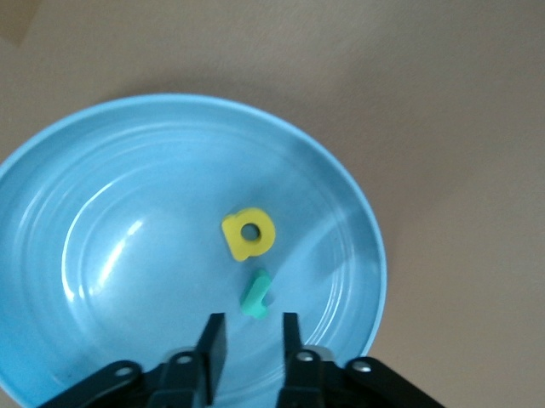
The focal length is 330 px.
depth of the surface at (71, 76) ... 5.8 inches
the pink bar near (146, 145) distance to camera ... not in this picture
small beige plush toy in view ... no
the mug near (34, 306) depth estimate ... not in frame
